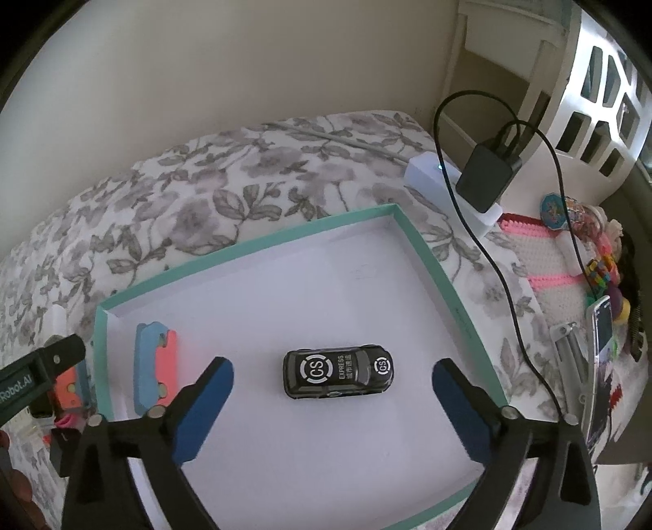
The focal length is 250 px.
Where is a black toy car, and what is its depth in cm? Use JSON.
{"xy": [338, 373], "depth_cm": 14.1}
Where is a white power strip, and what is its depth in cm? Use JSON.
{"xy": [425, 175], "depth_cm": 23.5}
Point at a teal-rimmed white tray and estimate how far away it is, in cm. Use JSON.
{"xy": [253, 244], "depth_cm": 18.6}
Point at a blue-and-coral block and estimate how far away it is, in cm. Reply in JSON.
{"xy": [157, 361], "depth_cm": 13.6}
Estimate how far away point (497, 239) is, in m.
0.232
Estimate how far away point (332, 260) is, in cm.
20.8
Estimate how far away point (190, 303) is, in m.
0.187
